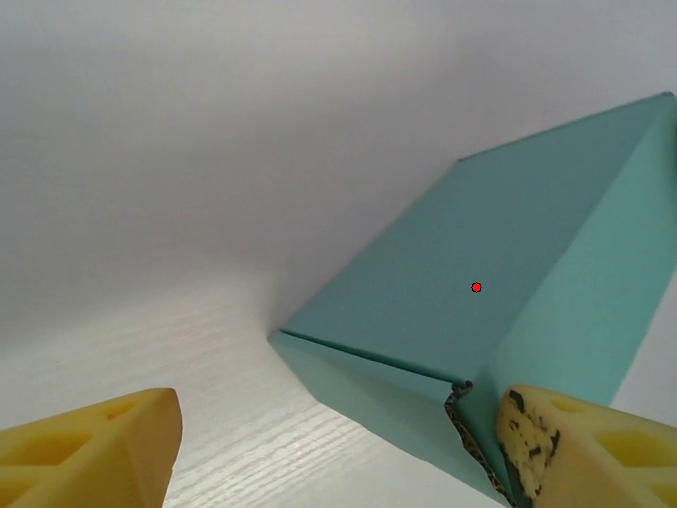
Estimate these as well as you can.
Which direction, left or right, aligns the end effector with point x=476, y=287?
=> right
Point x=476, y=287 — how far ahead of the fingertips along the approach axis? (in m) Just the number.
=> 0.030
